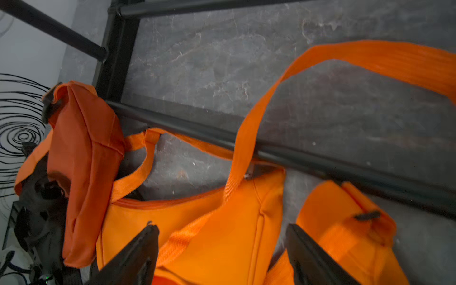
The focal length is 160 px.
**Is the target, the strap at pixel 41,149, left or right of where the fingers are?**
Left

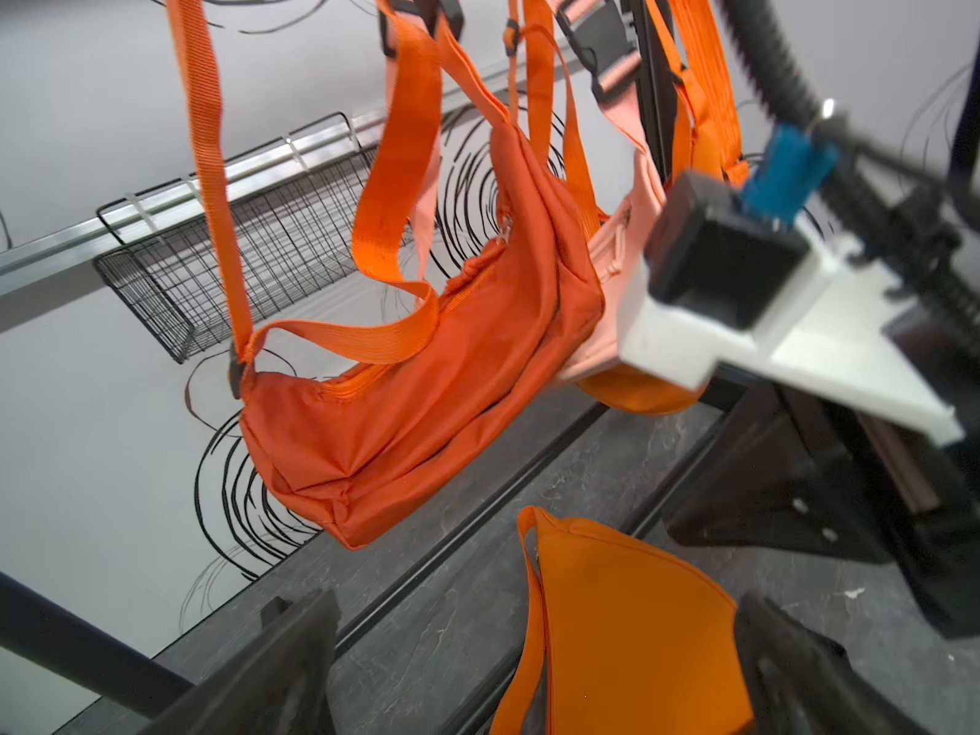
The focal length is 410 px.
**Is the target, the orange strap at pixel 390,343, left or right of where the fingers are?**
Left

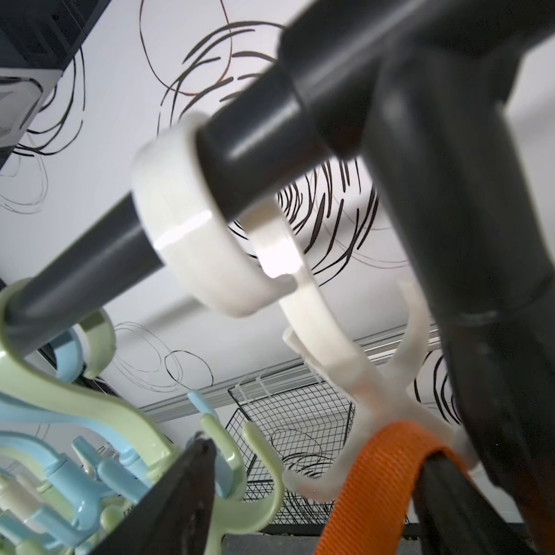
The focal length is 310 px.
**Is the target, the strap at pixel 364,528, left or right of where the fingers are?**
Right

